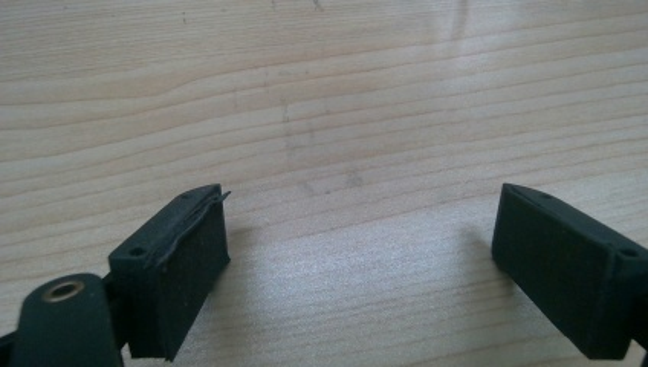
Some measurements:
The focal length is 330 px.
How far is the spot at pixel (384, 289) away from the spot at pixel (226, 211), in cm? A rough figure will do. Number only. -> 6
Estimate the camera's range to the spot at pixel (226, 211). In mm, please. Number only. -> 115
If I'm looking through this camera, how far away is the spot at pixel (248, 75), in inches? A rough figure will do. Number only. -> 6
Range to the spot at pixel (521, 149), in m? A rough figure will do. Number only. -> 0.12
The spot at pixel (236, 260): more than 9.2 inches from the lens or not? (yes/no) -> No
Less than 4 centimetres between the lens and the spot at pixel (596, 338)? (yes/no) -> No
